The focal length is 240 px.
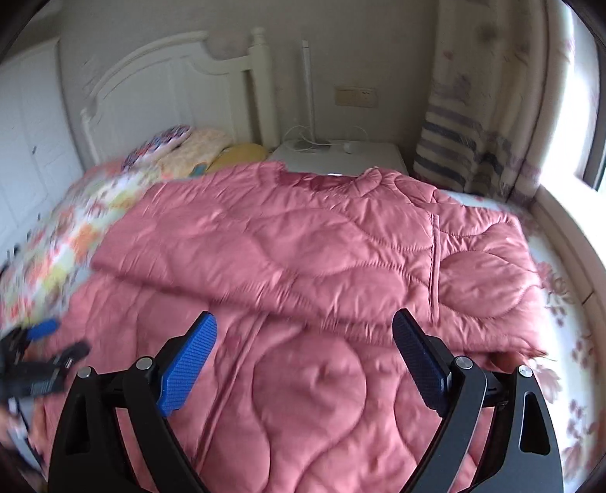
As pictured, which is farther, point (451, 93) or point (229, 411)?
point (451, 93)

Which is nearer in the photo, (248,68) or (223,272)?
(223,272)

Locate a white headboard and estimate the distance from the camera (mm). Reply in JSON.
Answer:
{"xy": [180, 79], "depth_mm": 847}

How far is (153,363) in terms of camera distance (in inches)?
2.54

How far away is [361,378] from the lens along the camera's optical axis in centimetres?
14.1

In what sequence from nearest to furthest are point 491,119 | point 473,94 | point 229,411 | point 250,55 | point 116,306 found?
point 229,411 → point 116,306 → point 491,119 → point 473,94 → point 250,55

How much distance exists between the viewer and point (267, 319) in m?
0.18

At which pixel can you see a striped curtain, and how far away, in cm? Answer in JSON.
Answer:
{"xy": [459, 149], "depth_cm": 57.0}

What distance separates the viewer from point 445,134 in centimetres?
58.4

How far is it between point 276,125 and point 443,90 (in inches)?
27.85

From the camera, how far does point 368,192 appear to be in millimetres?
314

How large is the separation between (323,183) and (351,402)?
299 millimetres

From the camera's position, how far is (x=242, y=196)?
0.27 meters

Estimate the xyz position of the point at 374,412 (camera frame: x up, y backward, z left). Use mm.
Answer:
(-107, -123, -46)

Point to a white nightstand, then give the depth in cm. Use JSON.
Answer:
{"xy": [343, 153], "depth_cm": 85.5}

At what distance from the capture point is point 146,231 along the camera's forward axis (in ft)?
0.76

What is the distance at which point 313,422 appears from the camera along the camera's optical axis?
12.2 centimetres

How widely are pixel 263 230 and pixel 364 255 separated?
92 millimetres

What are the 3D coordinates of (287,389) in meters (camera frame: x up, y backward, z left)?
(-0.095, -0.140, 0.010)

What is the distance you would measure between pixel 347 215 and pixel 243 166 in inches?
9.96
